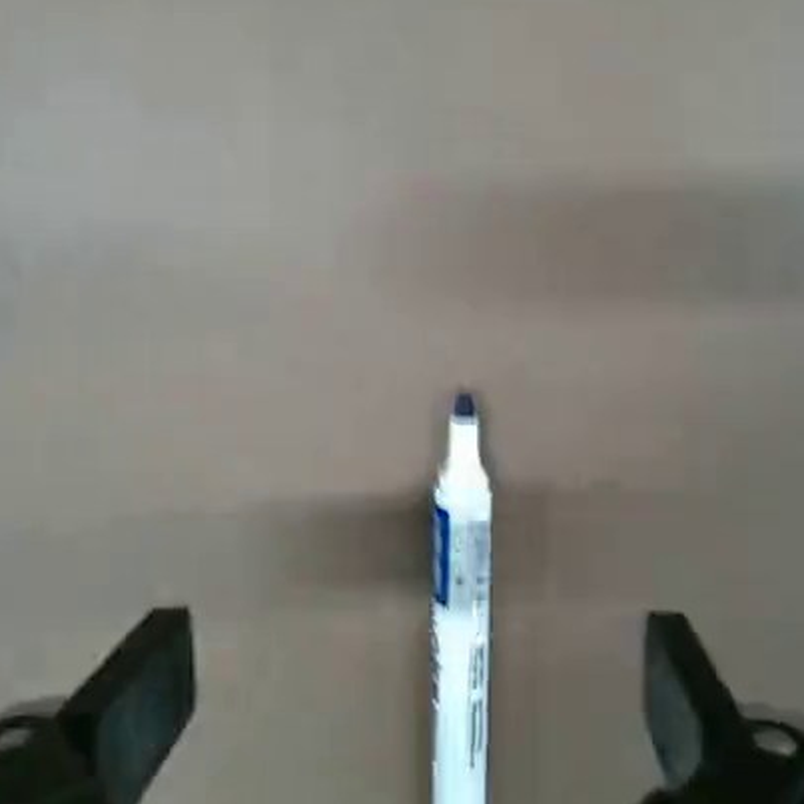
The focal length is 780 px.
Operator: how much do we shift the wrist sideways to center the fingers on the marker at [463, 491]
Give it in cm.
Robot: right: 0.7
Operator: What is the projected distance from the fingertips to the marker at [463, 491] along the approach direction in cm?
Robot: 5.7
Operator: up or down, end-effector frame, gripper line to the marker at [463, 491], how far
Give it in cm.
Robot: up: 1.1
